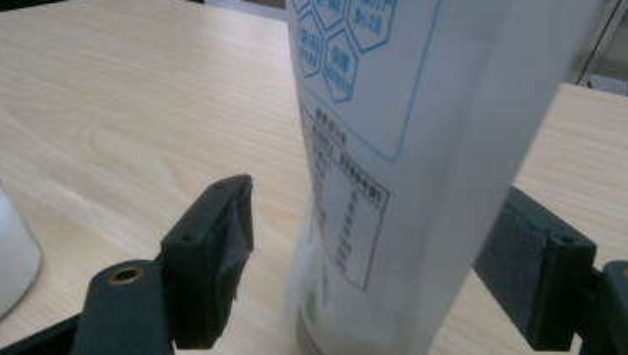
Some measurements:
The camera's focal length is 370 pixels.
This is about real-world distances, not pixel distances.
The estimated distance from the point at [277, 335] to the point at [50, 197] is 17 cm.
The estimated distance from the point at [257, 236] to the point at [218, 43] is 32 cm.
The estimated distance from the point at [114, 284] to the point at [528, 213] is 8 cm.
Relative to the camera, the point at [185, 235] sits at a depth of 7 cm.
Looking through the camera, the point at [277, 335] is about 16 cm away.
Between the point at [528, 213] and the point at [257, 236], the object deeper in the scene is the point at [257, 236].
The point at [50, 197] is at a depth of 23 cm.
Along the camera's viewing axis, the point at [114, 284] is 6 cm out.
